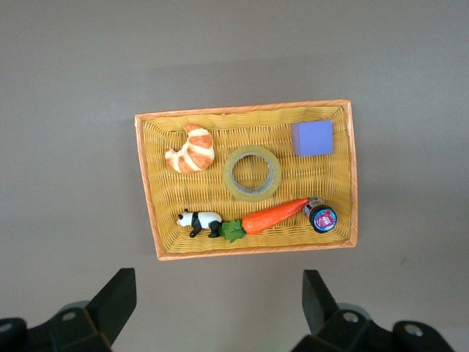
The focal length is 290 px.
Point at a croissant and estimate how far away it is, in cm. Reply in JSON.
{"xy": [196, 155], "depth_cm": 53.7}
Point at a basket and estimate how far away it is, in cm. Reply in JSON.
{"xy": [325, 176], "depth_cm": 58.9}
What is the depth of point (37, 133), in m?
0.58
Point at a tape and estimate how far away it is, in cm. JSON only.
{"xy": [259, 193], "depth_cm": 55.4}
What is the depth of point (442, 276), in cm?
63.9
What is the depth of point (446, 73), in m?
0.57
